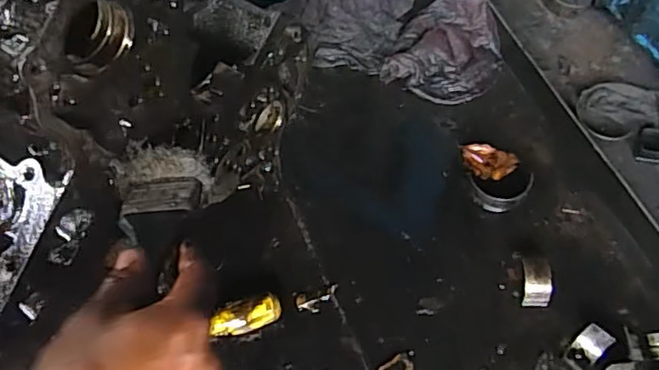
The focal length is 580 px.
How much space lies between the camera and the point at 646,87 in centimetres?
71.7

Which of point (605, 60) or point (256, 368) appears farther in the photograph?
point (605, 60)

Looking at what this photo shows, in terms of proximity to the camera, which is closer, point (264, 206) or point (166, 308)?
point (166, 308)

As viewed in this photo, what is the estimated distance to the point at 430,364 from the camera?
1.819 ft

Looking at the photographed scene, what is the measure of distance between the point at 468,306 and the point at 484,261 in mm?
54

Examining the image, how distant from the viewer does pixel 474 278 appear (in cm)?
59.7

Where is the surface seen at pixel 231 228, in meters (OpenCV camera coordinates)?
(-0.104, 0.046, 0.620)

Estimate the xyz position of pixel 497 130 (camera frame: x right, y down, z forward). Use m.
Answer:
(0.199, -0.064, 0.681)

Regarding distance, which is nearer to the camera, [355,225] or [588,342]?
[588,342]

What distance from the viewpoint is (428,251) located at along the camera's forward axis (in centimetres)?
61.3

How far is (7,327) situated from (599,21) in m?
0.766

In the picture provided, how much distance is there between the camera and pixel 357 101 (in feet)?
2.322

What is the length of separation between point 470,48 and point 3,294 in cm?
57.9

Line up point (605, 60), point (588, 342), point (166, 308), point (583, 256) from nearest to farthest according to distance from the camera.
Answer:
point (166, 308), point (588, 342), point (583, 256), point (605, 60)

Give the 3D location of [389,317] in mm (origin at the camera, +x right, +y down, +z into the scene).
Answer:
(60, 133, 578)

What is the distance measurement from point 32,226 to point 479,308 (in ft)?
1.350

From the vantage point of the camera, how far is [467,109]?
0.697 metres

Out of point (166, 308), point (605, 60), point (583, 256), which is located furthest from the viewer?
point (605, 60)

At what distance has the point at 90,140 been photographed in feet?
1.143

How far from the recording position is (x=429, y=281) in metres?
0.597

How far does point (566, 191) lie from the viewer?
2.115 feet

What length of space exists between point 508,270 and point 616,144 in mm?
219

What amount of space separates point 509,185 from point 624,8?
279 mm
